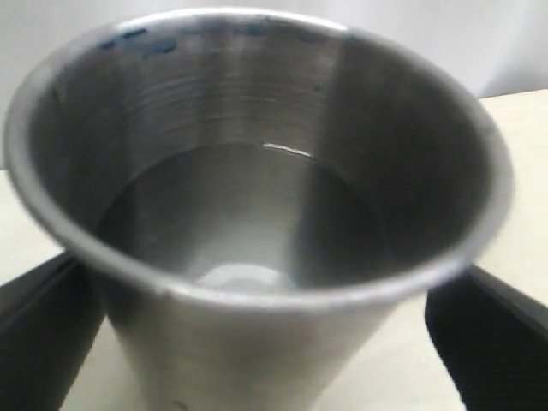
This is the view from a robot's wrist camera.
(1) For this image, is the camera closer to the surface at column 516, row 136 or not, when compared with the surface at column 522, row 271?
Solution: No
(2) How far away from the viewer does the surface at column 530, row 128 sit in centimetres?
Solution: 33.2
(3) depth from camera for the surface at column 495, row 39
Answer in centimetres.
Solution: 32.8
